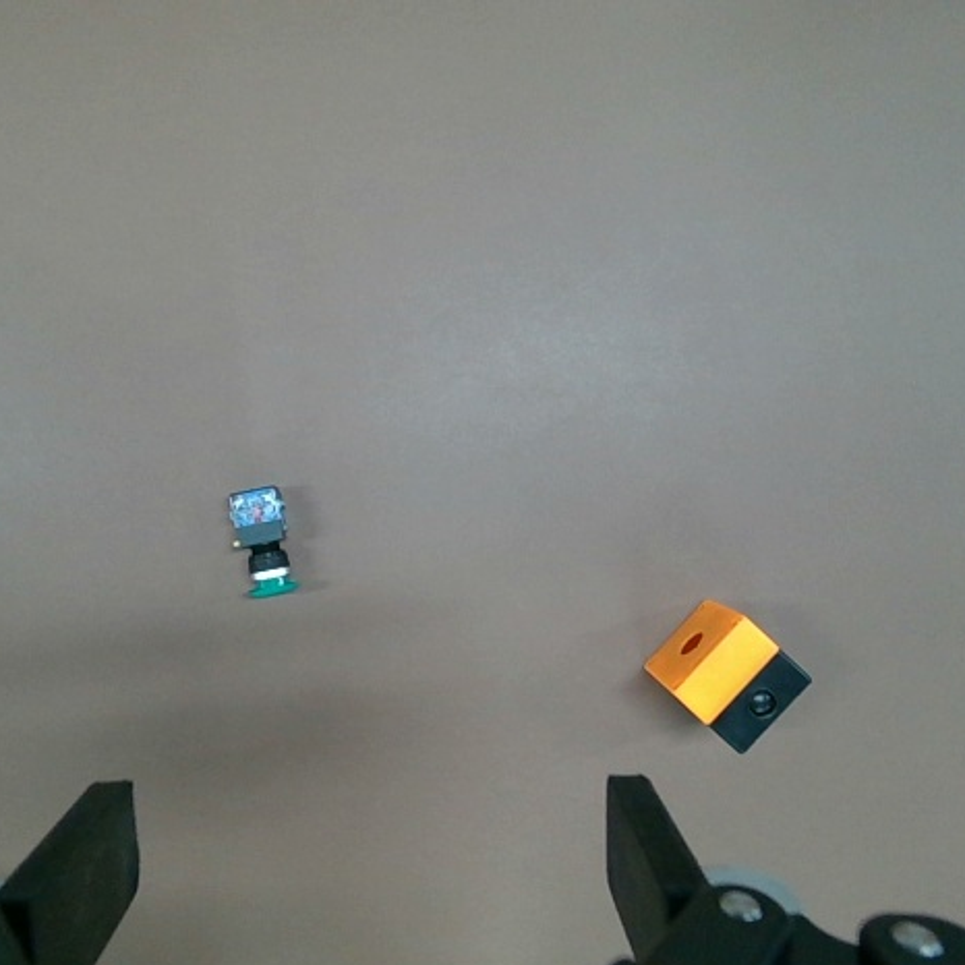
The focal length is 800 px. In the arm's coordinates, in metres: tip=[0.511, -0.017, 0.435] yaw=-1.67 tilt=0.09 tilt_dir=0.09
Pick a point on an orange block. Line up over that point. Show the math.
Orange block: pixel (717, 651)
Spot straight below the gripper: (415, 561)
Offset right in the picture ≈ 0.204 m
Offset up in the picture ≈ -0.056 m
Picture right, in the arm's axes = (cos(yaw), sin(yaw)) = (cos(-1.67), sin(-1.67)) = (-0.099, -0.995)
Picture up, in the arm's axes = (-sin(yaw), cos(yaw)) = (0.995, -0.099)
Move = offset right × picture right + offset up × picture up = 0.204 × (-0.099, -0.995) + (-0.056) × (0.995, -0.099) = (-0.076, -0.197) m
New position = tip + move = (0.511, -0.017) + (-0.076, -0.197) = (0.435, -0.214) m
Distance to move = √((-0.076)² + (-0.197)²) = 0.211 m
Already lined up (within 0.02 m)? 0.211 ≥ 0.02, so no
